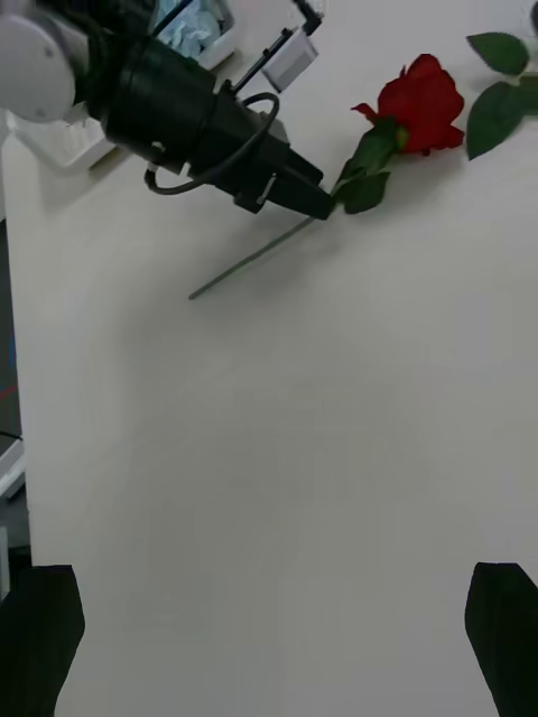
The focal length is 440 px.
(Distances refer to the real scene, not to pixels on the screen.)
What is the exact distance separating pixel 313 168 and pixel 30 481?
0.433 metres

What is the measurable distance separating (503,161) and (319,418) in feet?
0.890

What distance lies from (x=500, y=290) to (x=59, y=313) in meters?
0.512

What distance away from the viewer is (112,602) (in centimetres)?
36.9

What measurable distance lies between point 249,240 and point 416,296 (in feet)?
0.645

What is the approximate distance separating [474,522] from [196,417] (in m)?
0.240

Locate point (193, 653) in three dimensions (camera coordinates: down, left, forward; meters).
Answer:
(0.217, 0.051, 0.321)

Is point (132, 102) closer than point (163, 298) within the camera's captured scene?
Yes

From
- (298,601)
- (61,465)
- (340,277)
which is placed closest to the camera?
(298,601)

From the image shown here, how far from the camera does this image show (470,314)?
333 millimetres

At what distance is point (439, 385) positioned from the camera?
1.052 feet

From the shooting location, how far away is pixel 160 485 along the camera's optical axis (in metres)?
0.395

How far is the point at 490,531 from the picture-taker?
0.887 feet

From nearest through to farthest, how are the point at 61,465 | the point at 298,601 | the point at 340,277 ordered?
1. the point at 298,601
2. the point at 340,277
3. the point at 61,465

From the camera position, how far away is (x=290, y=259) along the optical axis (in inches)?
17.17

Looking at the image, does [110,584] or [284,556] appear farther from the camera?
[110,584]

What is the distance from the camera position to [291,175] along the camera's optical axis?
37.1 centimetres

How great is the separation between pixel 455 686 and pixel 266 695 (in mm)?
121

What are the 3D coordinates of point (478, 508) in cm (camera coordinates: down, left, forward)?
(9.5, -13.7, 27.9)

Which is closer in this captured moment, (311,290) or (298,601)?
(298,601)

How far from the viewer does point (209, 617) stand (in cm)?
32.7

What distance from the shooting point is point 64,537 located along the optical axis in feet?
1.383

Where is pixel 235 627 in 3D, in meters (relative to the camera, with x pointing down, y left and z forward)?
(0.194, 0.020, 0.315)
